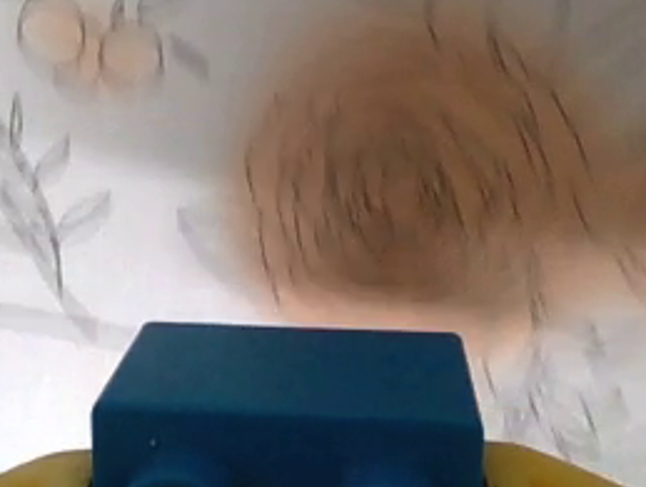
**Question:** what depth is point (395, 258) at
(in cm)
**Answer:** Approximately 12.4 centimetres.

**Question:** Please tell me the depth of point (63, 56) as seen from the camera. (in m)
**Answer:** Approximately 0.119 metres.

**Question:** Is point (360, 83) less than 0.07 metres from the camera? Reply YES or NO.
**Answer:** NO.

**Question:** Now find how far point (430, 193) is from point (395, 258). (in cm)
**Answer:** Approximately 0.9 centimetres.

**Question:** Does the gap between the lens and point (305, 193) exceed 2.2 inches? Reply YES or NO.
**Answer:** YES.

